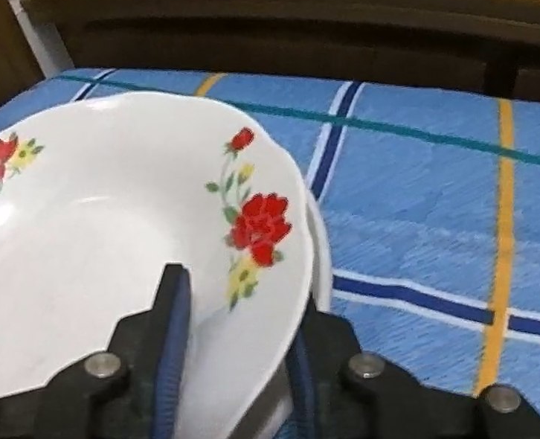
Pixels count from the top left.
Q1. Which is farther from the spot the photo was taken from, point (163, 37) or point (106, 358)?
a) point (106, 358)
b) point (163, 37)
A1. b

Q2. Which is the closer of the two, point (370, 100) or point (45, 429)?
a) point (370, 100)
b) point (45, 429)
A2. b

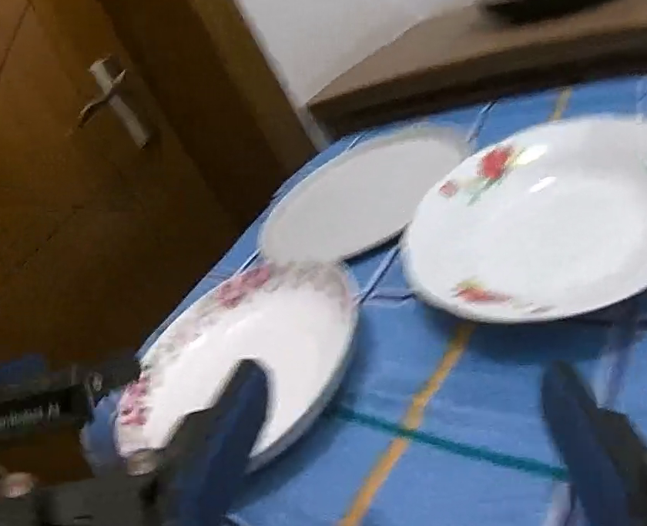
Q3. Which is farther from the spot the photo was taken from, point (144, 319) or point (336, 161)?
a) point (336, 161)
b) point (144, 319)
A3. b

